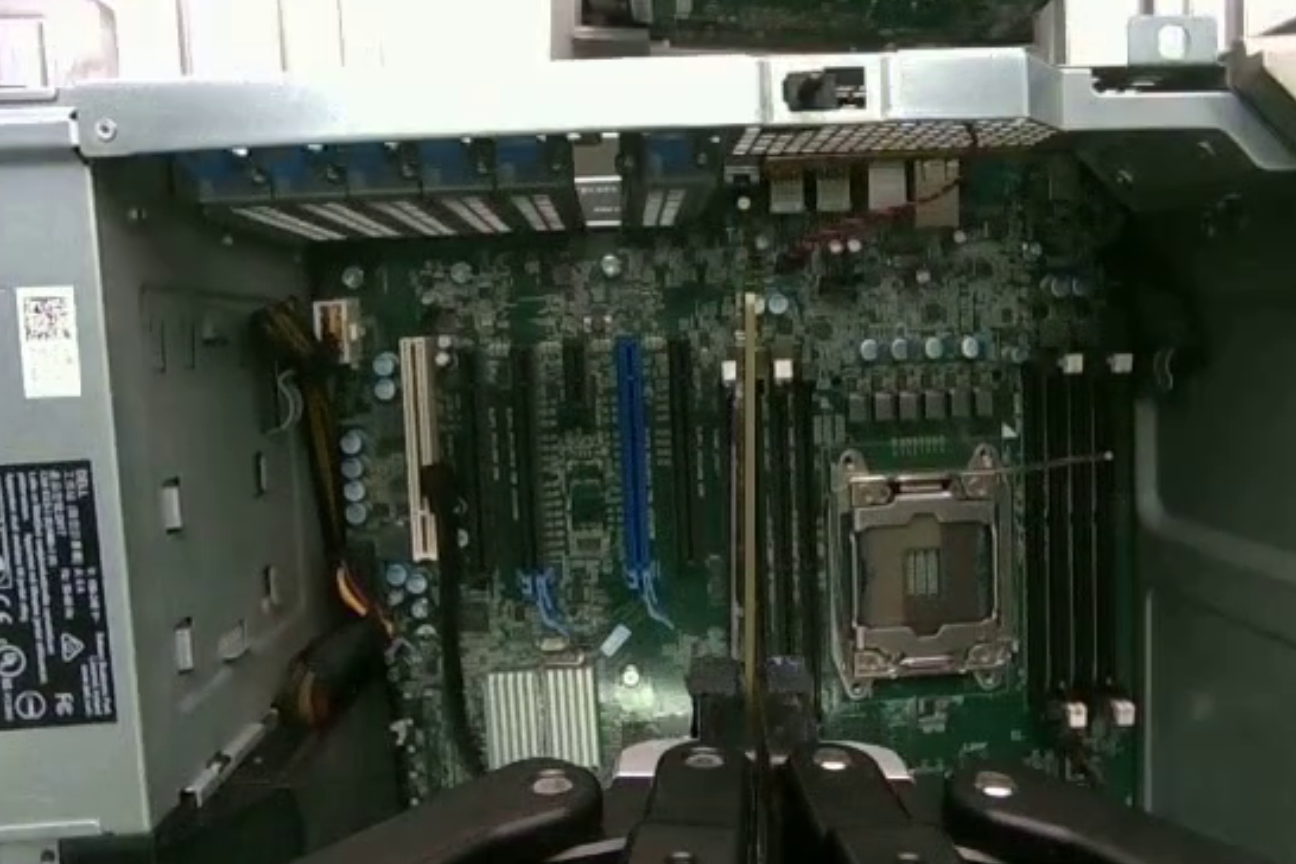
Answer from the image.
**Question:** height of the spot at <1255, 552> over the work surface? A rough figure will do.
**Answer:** About 76 mm

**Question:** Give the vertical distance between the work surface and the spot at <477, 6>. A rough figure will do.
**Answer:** About 0 mm

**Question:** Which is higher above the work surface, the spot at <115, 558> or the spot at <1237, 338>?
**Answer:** The spot at <115, 558>

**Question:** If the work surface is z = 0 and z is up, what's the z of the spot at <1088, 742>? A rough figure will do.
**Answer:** About 0 mm

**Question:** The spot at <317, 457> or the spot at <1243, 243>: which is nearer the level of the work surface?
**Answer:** The spot at <317, 457>

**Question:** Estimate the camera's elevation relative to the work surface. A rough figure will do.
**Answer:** About 378 mm

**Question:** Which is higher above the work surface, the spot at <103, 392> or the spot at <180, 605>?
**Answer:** The spot at <103, 392>

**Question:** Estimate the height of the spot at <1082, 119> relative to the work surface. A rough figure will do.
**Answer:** About 145 mm

